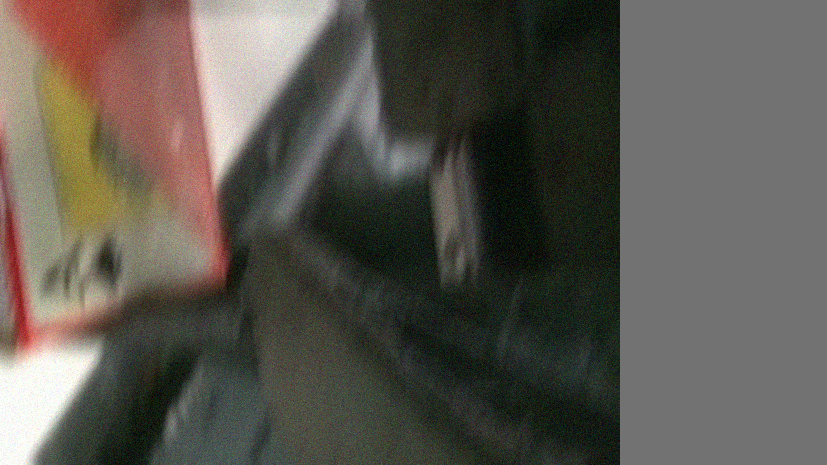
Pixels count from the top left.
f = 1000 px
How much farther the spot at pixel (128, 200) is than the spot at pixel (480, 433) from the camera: 4in.
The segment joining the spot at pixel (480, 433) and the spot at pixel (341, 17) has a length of 26in.
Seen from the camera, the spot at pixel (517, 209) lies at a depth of 8in.
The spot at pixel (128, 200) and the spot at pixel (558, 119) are 3in apart.
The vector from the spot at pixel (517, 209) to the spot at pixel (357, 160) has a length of 17in.
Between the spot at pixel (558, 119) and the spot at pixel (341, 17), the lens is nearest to the spot at pixel (558, 119).
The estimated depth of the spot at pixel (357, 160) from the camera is 25in.
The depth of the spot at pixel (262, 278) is 6in.
